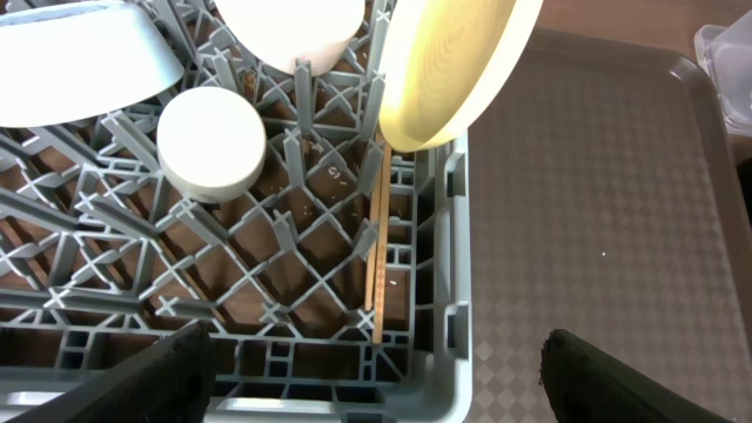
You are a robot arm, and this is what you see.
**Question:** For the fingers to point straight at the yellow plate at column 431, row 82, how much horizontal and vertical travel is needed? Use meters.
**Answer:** 0.039 meters right, 0.034 meters up.

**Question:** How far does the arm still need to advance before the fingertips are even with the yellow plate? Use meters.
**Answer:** Around 0.222 meters.

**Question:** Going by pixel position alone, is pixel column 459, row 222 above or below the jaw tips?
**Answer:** Above.

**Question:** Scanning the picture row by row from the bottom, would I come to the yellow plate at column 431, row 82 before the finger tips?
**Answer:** No.

